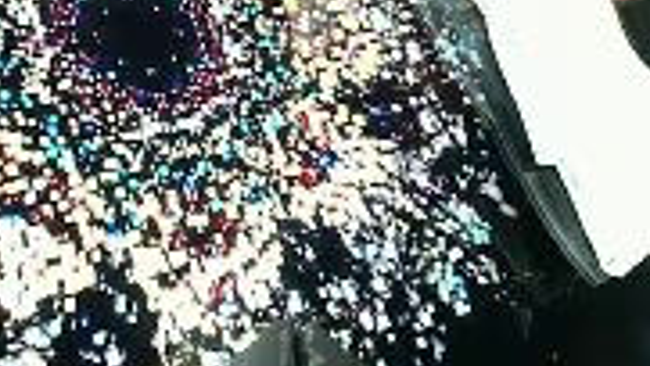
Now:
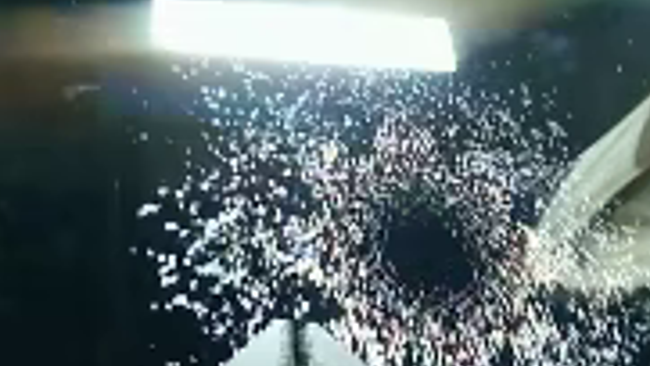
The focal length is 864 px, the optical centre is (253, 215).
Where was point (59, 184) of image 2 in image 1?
out of view
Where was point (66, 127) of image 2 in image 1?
out of view
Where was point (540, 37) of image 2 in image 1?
out of view
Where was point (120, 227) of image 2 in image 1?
out of view
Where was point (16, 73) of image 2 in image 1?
out of view
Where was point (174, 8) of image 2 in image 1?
out of view
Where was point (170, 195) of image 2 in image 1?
out of view
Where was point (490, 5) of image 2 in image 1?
out of view
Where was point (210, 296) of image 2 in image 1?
out of view
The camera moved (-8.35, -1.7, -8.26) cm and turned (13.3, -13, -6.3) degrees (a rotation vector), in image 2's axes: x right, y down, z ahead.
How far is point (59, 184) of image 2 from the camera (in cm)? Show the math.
Match in image 1: out of view, so can't triangulate
Depth ≈ 62.5 cm
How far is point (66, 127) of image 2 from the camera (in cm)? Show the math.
Match in image 1: out of view, so can't triangulate
Depth ≈ 65.4 cm
